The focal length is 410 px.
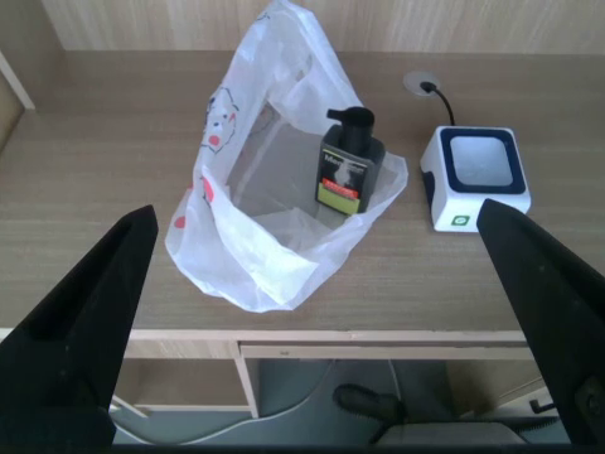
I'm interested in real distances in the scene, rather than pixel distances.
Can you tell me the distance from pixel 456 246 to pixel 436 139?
0.125 m

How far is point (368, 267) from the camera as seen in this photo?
1.535 feet

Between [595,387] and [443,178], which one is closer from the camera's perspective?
[595,387]

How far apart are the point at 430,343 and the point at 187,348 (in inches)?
11.22

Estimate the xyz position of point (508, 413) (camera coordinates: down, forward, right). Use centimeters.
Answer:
(39.6, 92.0, 43.5)

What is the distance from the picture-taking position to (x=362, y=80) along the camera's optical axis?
0.656 m

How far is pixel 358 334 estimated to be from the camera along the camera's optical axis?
0.432 m

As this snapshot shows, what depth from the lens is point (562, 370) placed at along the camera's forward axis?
9.3 cm

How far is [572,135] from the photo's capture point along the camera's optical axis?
61.5cm

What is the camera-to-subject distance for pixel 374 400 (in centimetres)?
106.2

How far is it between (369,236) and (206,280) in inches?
7.83

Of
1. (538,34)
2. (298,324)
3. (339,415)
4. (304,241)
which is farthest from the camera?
(339,415)

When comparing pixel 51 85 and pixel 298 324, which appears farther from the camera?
pixel 51 85

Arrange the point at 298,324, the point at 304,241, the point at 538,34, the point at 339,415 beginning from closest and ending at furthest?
the point at 298,324 → the point at 304,241 → the point at 538,34 → the point at 339,415

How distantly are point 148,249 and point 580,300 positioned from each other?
0.343 ft

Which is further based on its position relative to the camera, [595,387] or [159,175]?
[159,175]

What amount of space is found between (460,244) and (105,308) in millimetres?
463

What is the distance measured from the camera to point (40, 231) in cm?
46.2

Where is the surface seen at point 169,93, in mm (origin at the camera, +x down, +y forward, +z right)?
(-195, 611, -197)

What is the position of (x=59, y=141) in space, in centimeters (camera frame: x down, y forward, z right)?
(-11.4, 54.4, -32.6)

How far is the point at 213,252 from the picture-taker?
405mm

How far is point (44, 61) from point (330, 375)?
922mm

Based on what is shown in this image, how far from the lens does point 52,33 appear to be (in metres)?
0.619
